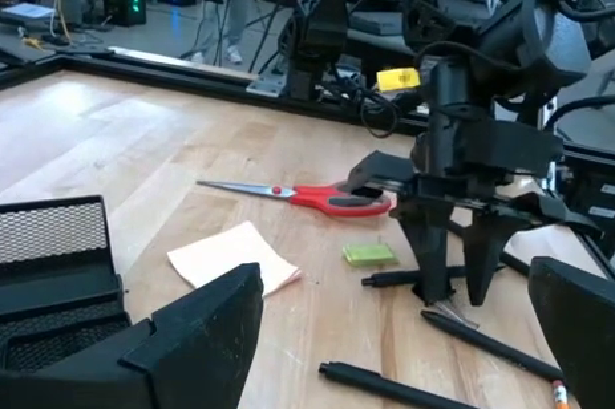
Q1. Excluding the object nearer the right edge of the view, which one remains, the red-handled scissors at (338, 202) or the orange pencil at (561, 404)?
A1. the red-handled scissors

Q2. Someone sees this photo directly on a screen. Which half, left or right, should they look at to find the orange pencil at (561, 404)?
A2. right

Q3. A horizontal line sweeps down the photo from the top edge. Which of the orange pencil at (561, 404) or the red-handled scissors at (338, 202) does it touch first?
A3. the red-handled scissors

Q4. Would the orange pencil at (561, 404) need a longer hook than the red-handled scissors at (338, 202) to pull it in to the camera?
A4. no

